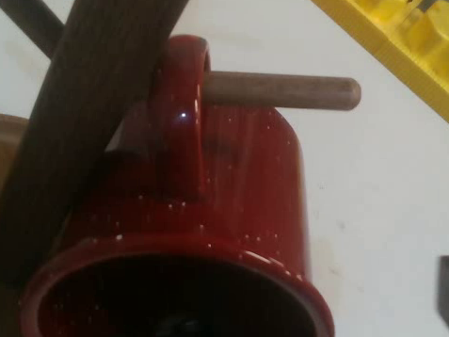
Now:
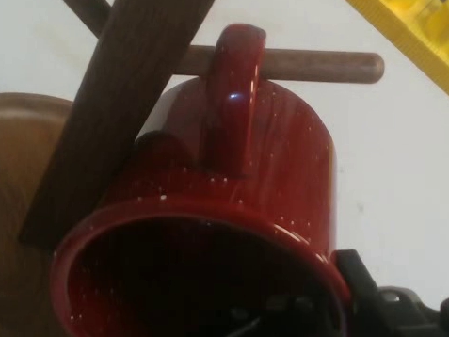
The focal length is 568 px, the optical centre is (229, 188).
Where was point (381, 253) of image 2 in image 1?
[364, 272]
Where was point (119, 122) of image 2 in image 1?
[71, 148]
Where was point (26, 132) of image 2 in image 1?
out of view
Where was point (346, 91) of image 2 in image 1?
hidden
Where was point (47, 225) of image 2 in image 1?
[2, 256]
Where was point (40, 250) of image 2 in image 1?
out of view
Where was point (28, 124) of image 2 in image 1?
out of view
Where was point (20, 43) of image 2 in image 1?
out of view
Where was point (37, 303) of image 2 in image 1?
out of view
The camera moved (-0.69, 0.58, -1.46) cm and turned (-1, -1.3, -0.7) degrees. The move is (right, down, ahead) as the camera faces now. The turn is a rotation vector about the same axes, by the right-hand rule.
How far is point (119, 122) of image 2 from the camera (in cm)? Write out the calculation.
In image 1: (71, 148)
Lens distortion: small
With the camera's turn undone = (71, 148) rotated by (1, 1.3, 0.7) degrees = (85, 136)
Disparity in x = 85 - 119 = -34 px
Pixels from centre = 85 - 229 = -144 px
Depth = (focal length × move right - pixels from centre × move ahead) / disparity = (568 × (-0.69) - (-144) × (-1.46)) / (-34) = (-391.92 - 210.24) / (-34) = -602.16 / (-34) = 17.7 cm
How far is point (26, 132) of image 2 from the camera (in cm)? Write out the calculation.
In image 1: out of view, so can't triangulate
Depth ≈ 28.4 cm
